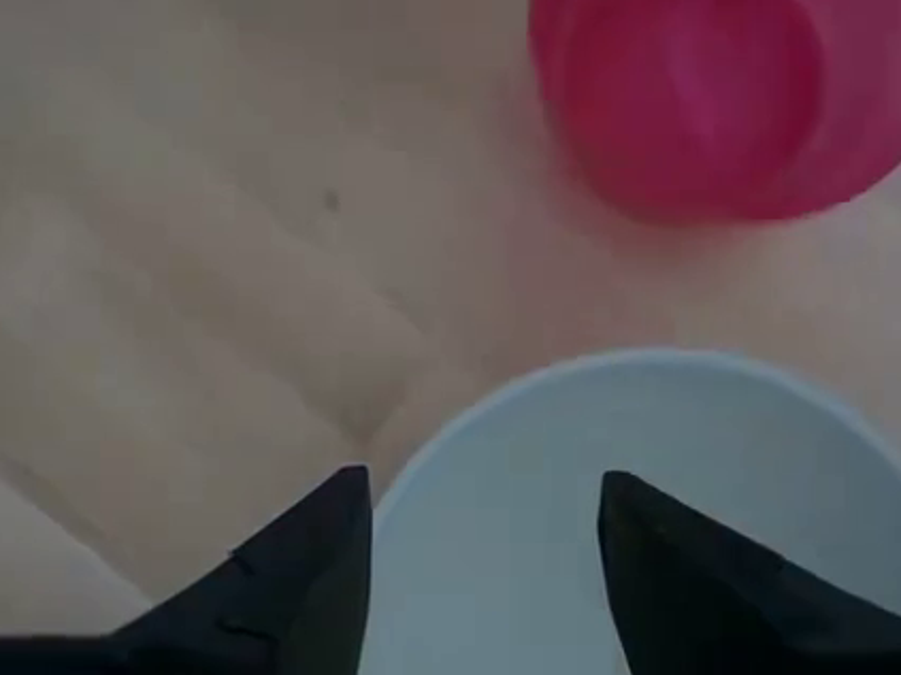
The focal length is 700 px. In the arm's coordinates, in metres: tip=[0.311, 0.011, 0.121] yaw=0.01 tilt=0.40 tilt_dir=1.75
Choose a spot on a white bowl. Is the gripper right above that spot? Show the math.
White bowl: at (495, 671)
Spot straight below the gripper: (473, 469)
Gap right in the image ≈ 0.006 m
Gap up in the image ≈ -0.064 m
Image right, in the arm's axes = (cos(yaw), sin(yaw)) = (cos(0.01), sin(0.01)) = (1.000, 0.010)
Image up, in the arm's axes = (-sin(yaw), cos(yaw)) = (-0.010, 1.000)
Move = gap right × image right + gap up × image up = 0.006 × (1.000, 0.010) + (-0.064) × (-0.010, 1.000) = (0.007, -0.064) m
New position = tip + move = (0.311, 0.011) + (0.007, -0.064) = (0.318, -0.053) m
Length of the move = √(0.007² + (-0.064)²) = 0.064 m
Lined up (within 0.02 m)? 0.064 ≥ 0.02, so no
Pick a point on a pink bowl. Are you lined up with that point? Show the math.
Pink bowl: at (744, 105)
Spot straight below the gripper: (473, 469)
Gap right in the image ≈ 0.092 m
Gap up in the image ≈ 0.117 m
Image right, in the arm's axes = (cos(yaw), sin(yaw)) = (cos(0.01), sin(0.01)) = (1.000, 0.010)
Image up, in the arm's axes = (-sin(yaw), cos(yaw)) = (-0.010, 1.000)
Move = gap right × image right + gap up × image up = 0.092 × (1.000, 0.010) + 0.117 × (-0.010, 1.000) = (0.091, 0.118) m
New position = tip + move = (0.311, 0.011) + (0.091, 0.118) = (0.402, 0.129) m
Length of the move = √(0.091² + 0.118²) = 0.149 m
Lined up (within 0.02 m)? 0.149 ≥ 0.02, so no
